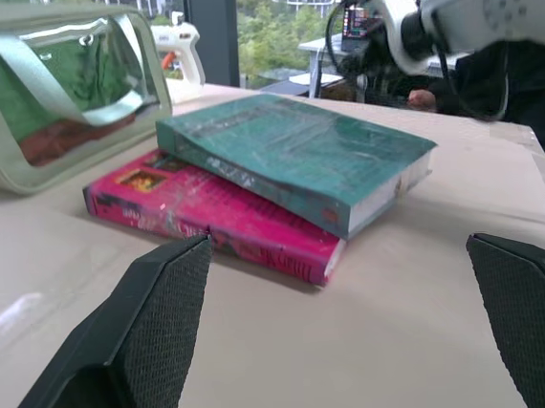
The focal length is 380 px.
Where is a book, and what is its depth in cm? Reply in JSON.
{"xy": [335, 168], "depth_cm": 31.7}
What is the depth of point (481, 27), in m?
0.296
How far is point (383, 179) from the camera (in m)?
0.306
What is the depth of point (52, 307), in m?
0.244
